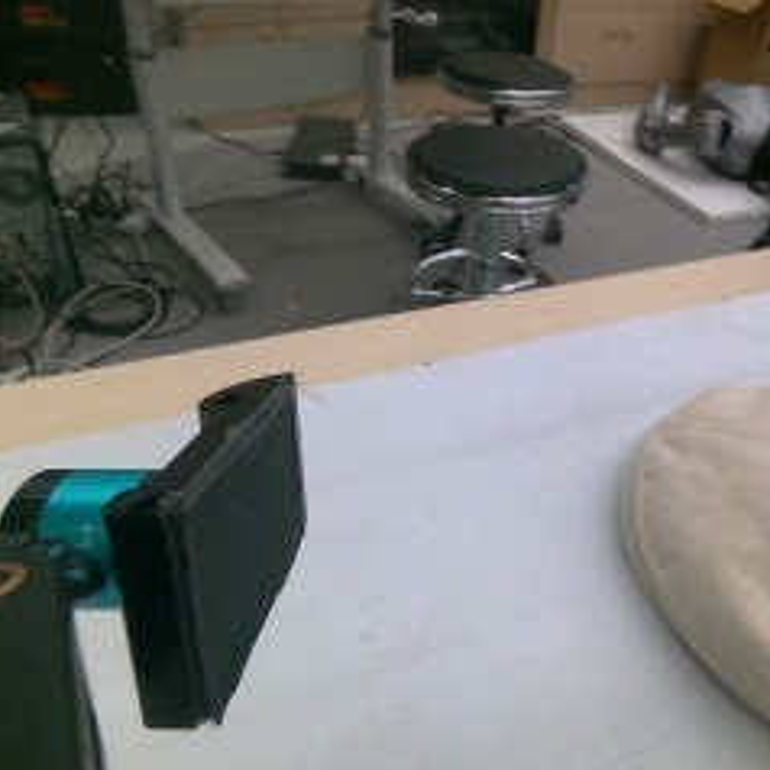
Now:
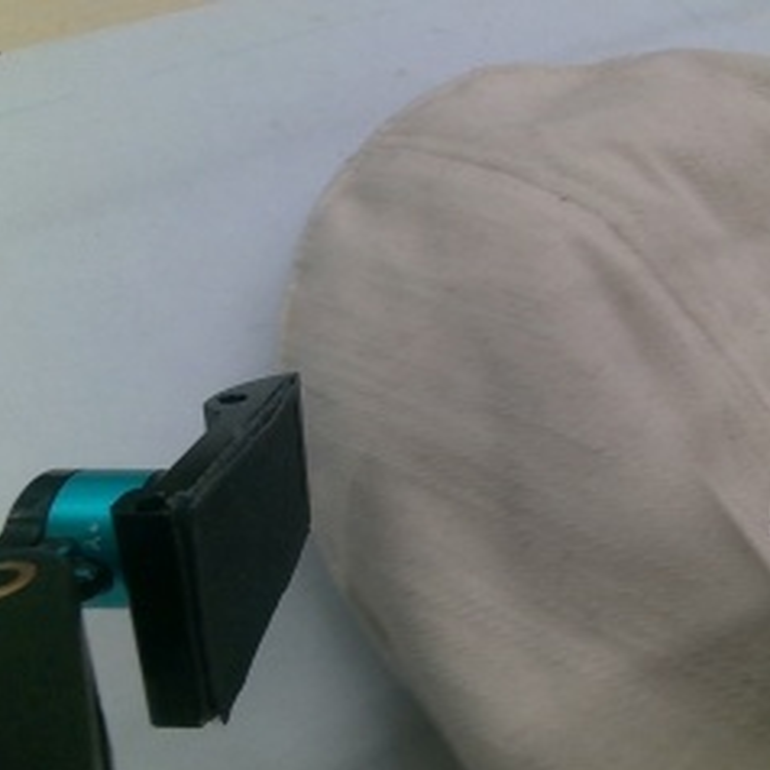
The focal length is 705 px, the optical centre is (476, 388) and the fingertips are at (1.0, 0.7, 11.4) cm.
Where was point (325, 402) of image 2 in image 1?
[674, 532]
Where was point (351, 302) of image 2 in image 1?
[681, 491]
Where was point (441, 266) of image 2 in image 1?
[725, 476]
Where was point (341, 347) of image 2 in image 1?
[680, 509]
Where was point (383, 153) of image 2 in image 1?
[677, 426]
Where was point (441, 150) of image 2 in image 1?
[710, 426]
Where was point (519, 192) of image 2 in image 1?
[755, 447]
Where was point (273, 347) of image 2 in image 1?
[621, 514]
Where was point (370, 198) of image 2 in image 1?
[678, 446]
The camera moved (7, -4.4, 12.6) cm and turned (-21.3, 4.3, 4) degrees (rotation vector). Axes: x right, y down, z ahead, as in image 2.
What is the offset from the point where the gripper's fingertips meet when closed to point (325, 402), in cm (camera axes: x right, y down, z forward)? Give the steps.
In image 1: (674, 532)
Lens distortion: small
With the camera's turn undone = (674, 532) rotated by (21.3, -4.3, -4) degrees = (617, 255)
Shift in x = 617 − 325 = 292 px
Pixels from centre = 617 − 476 = 141 px
Depth = (focal length × move right − pixels from centre × move ahead) ÷ shift = (705 × 7 − 141 × 12.6) ÷ 292 = (4935 − 1776.6) ÷ 292 = 3158.4 ÷ 292 = 10.8 cm
Right of the camera = (x − centre x) × depth ÷ focal length = (325 − 476) × 10.8 ÷ 705 = -2.3 cm
Down from the camera = (y − centre y) × depth ÷ focal length = (402 − 388) × 10.8 ÷ 705 = 0.2 cm
From the fingertips = (right, down, depth) − fingertips = (-2.3, 0.2, 10.8) − (1.0, 0.7, 11.4) = (-3.3, -0.5, -0.6) cm
Between the fingers? maybe
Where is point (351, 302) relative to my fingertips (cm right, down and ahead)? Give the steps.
In image 1: (681, 491)
Lens distortion: small
With the camera's turn undone = (681, 491) rotated by (21.3, -4.3, -4) degrees = (625, 213)
Shift in x = 625 − 351 = 274 px
Pixels from centre = 625 − 476 = 149 px
Depth = (focal length × move right − pixels from centre × move ahead) ÷ shift = (705 × 7 − 149 × 12.6) ÷ 274 = (4935 − 1877.4) ÷ 274 = 3057.6 ÷ 274 = 11.2 cm
Right of the camera = (x − centre x) × depth ÷ focal length = (351 − 476) × 11.2 ÷ 705 = -2.0 cm
Down from the camera = (y − centre y) × depth ÷ focal length = (302 − 388) × 11.2 ÷ 705 = -1.4 cm
From the fingertips = (right, down, depth) − fingertips = (-2.0, -1.4, 11.2) − (1.0, 0.7, 11.4) = (-3.0, -2.1, -0.2) cm
Between the fingers? no
